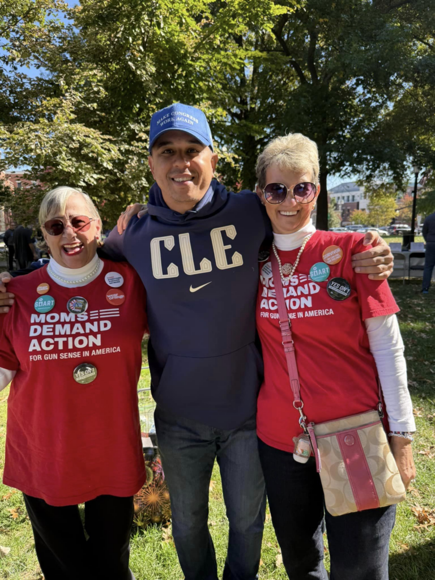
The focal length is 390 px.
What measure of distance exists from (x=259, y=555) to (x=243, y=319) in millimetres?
1408

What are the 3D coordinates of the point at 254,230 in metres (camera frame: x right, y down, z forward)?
(0.20, -0.32, 2.12)

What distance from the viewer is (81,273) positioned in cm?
208

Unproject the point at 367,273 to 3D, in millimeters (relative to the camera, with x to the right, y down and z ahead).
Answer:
(668, -72, 1758)

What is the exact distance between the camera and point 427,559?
2.72 meters

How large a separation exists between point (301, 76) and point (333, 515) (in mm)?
13892

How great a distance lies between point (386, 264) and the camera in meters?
1.75

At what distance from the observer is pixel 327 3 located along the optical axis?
1069 centimetres

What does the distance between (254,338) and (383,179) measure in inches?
548

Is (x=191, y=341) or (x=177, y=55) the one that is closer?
(x=191, y=341)

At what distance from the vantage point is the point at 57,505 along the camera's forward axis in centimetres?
194

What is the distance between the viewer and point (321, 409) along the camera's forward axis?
1.76 metres

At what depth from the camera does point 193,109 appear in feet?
7.14

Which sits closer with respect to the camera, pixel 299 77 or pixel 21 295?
pixel 21 295

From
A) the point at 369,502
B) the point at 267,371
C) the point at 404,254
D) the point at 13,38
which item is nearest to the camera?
the point at 369,502

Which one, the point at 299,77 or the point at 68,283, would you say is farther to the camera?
the point at 299,77

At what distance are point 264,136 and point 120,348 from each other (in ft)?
39.4

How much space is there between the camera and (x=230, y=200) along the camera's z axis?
2.22m

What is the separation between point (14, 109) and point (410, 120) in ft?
38.3

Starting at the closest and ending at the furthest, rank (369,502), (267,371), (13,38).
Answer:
(369,502) < (267,371) < (13,38)

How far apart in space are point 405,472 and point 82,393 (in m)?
1.52

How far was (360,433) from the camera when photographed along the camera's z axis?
1691mm

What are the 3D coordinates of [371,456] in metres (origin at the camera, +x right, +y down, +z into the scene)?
(0.65, 0.70, 1.66)
